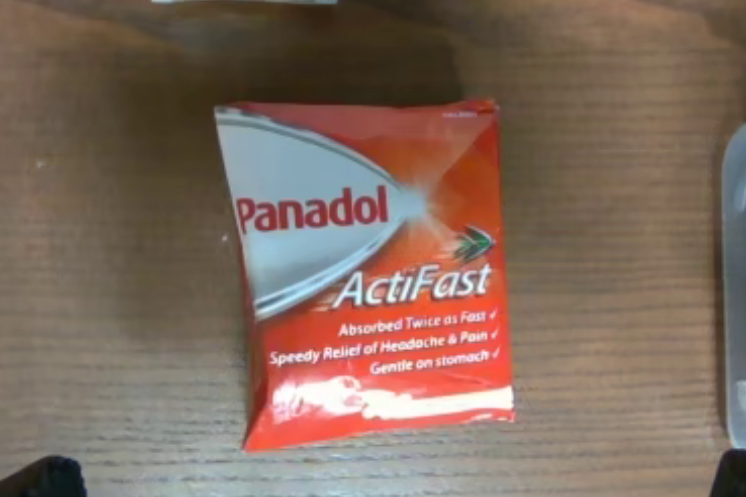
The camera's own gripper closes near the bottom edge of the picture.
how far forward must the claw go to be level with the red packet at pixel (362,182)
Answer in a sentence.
Along the tool axis, the red packet at pixel (362,182) sits beyond the tool tip by 7.6 centimetres.
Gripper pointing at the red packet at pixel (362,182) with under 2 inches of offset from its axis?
yes
